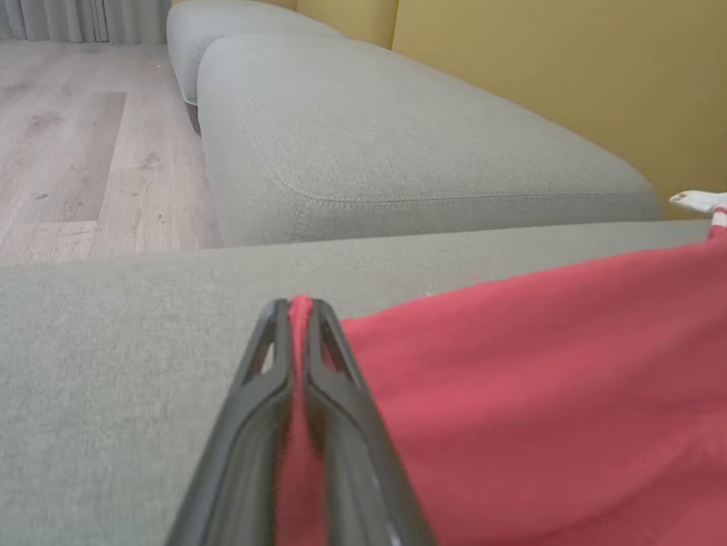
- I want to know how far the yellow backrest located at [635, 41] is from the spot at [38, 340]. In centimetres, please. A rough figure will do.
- I get 88 centimetres.
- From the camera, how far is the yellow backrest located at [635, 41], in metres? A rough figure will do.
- 0.75 metres.
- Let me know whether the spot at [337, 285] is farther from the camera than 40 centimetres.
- No
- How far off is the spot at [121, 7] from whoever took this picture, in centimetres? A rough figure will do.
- About 278 centimetres from the camera.
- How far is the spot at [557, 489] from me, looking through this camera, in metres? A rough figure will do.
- Estimated at 0.18 metres.
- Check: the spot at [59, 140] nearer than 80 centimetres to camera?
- No
